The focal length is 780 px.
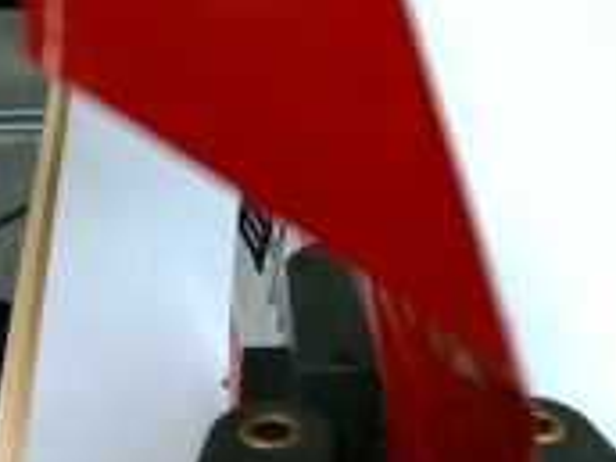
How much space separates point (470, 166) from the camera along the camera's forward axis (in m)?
0.361

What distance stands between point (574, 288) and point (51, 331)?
20.5 cm

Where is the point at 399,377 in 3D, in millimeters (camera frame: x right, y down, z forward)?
(9, 14, 75)

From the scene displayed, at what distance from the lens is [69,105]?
0.380m

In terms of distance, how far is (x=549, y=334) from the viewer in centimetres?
29.8

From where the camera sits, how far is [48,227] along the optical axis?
0.334 meters

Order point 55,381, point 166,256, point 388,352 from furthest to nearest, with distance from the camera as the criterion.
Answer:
point 166,256 → point 55,381 → point 388,352

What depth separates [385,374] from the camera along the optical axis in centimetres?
7.8

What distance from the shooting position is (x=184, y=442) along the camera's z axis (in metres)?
0.260

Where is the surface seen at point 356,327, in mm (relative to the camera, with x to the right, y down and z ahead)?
(5, 11, 87)

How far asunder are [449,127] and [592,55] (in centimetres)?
10.7

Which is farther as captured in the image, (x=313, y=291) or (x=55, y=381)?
(x=55, y=381)

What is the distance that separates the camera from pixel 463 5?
45.3 cm

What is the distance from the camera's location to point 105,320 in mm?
293

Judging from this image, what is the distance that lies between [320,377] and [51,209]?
284 millimetres

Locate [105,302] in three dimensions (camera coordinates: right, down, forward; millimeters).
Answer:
(-78, 28, 298)

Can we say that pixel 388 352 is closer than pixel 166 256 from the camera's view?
Yes

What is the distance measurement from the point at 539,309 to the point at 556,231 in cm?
4.6

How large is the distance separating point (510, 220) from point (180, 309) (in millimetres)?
146

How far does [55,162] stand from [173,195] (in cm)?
6.5

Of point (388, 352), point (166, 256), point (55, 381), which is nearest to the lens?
point (388, 352)

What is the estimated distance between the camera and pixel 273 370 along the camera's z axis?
93mm

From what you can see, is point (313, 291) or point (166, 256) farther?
point (166, 256)
